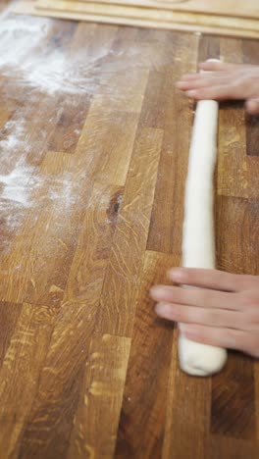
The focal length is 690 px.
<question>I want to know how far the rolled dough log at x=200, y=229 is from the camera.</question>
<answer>71.3cm</answer>
